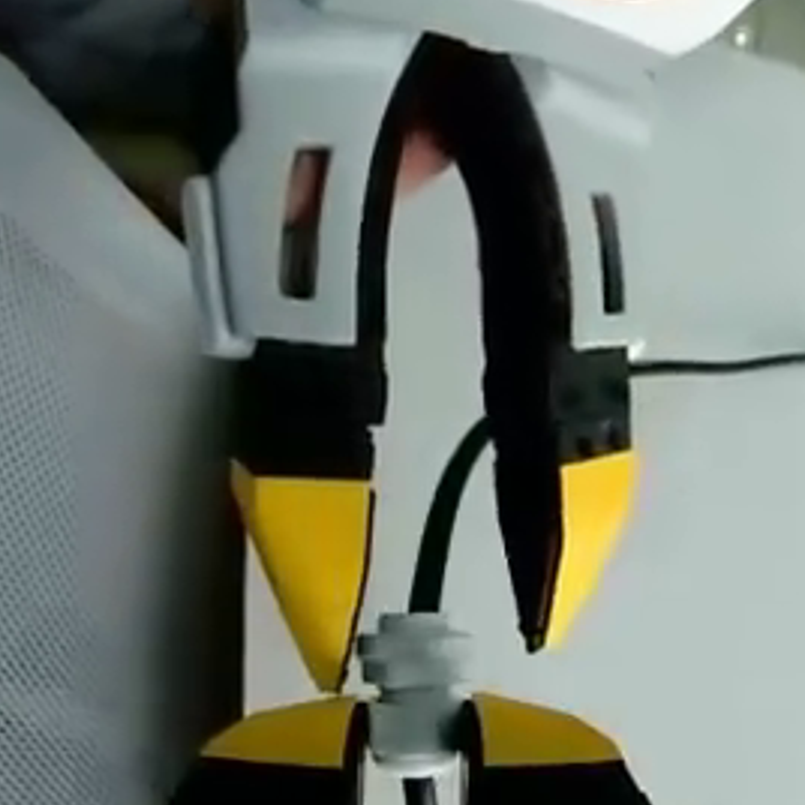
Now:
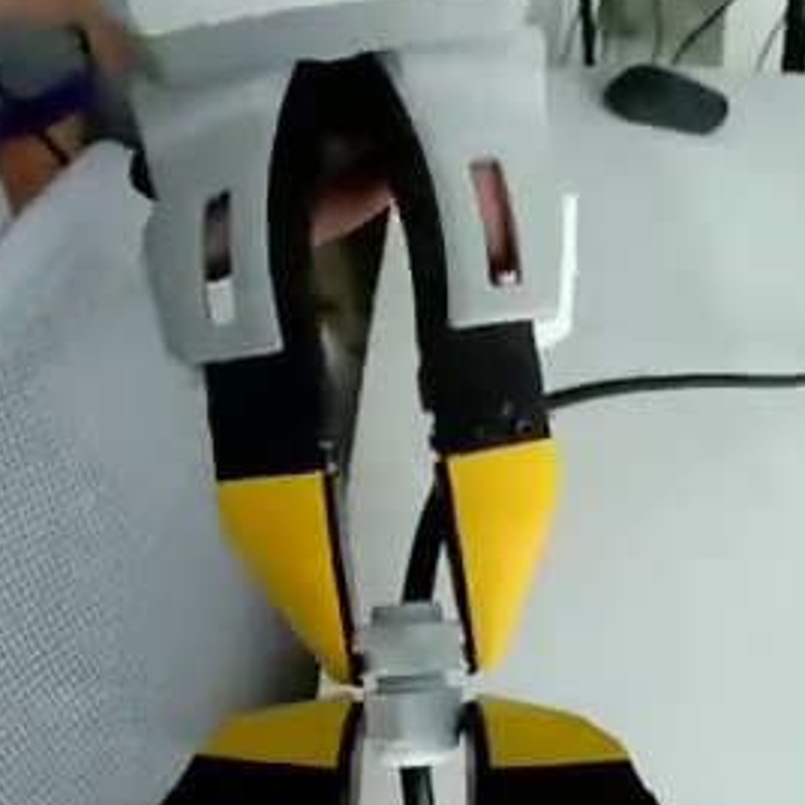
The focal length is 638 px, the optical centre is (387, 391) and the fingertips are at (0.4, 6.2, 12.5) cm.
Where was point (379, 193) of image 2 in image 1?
[441, 182]
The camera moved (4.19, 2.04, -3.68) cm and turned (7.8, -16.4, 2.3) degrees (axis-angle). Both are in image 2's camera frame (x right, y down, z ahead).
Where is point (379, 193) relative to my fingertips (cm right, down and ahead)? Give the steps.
In image 1: (441, 182)
Lens distortion: small
Without the rotation = (441, 182) rotated by (-7.8, 16.4, -2.3) degrees = (622, 259)
Disparity in x = 622 - 379 = 243 px
Pixels from centre = 622 - 387 = 235 px
Depth = (focal length × move right - pixels from centre × move ahead) / disparity = (638 × 4.19 - 235 × (-3.68)) / 243 = (2673.22 - (-864.8)) / 243 = 3538.02 / 243 = 14.6 cm
Right of the camera ≈ -0.2 cm
Down from the camera ≈ -4.7 cm
Offset = (right, down, depth) - fingertips = (-0.2, -4.7, 14.6) - (0.4, 6.2, 12.5) = (-0.6, -10.9, 2.1) cm
If I closed now, would that point be between the fingertips? no
